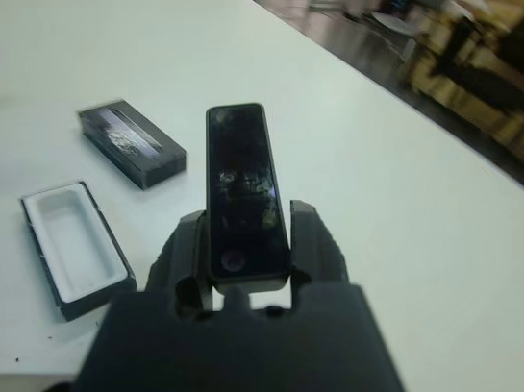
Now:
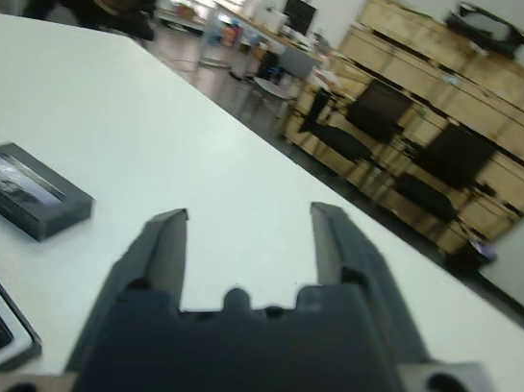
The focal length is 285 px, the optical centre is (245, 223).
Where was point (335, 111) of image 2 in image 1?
[481, 47]
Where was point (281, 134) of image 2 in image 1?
[405, 81]
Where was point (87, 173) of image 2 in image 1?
[186, 128]
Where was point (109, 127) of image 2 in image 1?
[208, 81]
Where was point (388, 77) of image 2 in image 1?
out of view
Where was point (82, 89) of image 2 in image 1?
[186, 46]
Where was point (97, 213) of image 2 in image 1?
[190, 166]
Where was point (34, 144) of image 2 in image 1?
[143, 102]
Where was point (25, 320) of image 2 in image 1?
[124, 256]
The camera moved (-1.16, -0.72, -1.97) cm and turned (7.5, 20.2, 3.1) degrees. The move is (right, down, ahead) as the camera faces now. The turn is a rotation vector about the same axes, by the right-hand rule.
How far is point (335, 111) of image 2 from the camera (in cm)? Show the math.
Match in image 1: (481, 47)
Lens distortion: too large to triangulate
Depth by eye ≈ 245.6 cm
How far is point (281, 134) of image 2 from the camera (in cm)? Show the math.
Match in image 1: (405, 81)
Lens distortion: small
Without the rotation = (405, 81) rotated by (-7.5, -20.2, -3.1) degrees = (281, 133)
Shift in y = 133 - 134 = -1 px, too small to triangulate
Depth by eye ≈ 277.1 cm
